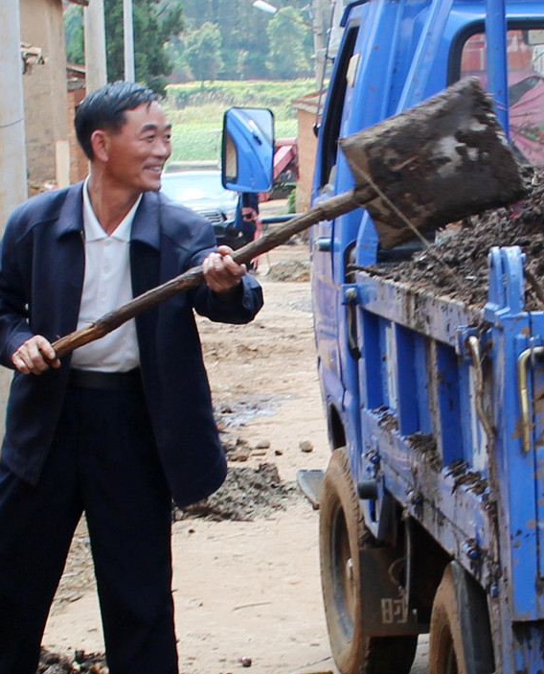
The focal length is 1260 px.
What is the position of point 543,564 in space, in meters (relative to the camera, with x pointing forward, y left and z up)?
(2.34, -0.51, -0.42)

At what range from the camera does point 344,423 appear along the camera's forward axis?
4654 millimetres

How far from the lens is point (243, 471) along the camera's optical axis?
7.93 m

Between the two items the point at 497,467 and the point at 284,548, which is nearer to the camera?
the point at 497,467

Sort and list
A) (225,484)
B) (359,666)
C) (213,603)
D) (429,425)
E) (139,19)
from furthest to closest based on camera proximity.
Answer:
(139,19), (225,484), (213,603), (359,666), (429,425)

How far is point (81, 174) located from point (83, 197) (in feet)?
83.9

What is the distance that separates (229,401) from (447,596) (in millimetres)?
8211

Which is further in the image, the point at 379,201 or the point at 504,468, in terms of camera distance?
the point at 379,201

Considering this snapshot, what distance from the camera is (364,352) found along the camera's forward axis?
3912 mm

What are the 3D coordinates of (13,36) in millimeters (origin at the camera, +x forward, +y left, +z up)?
(7143, 1461, 1696)

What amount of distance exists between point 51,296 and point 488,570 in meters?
1.55

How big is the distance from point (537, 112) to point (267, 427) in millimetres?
5527

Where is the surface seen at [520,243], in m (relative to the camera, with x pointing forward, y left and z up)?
(3.18, -0.63, 0.24)

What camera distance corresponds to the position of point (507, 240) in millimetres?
3304

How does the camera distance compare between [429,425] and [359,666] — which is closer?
[429,425]

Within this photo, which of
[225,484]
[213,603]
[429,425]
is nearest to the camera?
[429,425]

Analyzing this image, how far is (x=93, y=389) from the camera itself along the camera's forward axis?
3516 millimetres

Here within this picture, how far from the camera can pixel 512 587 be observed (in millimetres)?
2340

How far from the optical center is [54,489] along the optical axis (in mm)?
3526

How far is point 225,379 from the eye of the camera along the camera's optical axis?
40.4ft

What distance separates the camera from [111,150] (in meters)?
3.48

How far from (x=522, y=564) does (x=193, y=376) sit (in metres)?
1.36

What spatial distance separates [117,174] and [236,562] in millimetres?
3219
